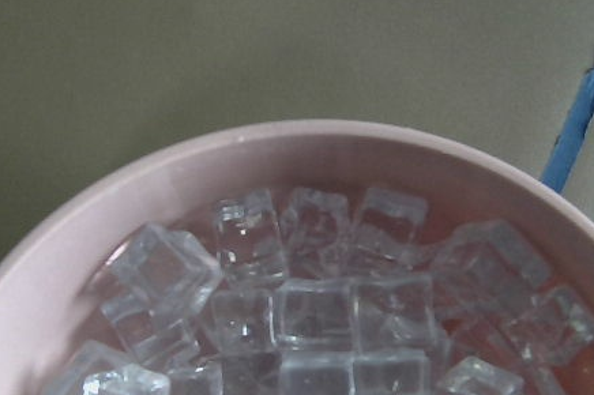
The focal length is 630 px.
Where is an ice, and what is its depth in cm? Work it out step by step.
Location: (247, 222)
Endpoints: (238, 198), (257, 284)
Apparent size = √((257 - 238)² + (284 - 198)²) = 88 px
Actual size ≈ 2.8 cm
Depth = focal length · actual size / apparent size = 630 · 2.8 / 88 = 20.0 cm
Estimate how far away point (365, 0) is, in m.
0.25
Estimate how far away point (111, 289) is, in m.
0.20
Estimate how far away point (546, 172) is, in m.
0.26
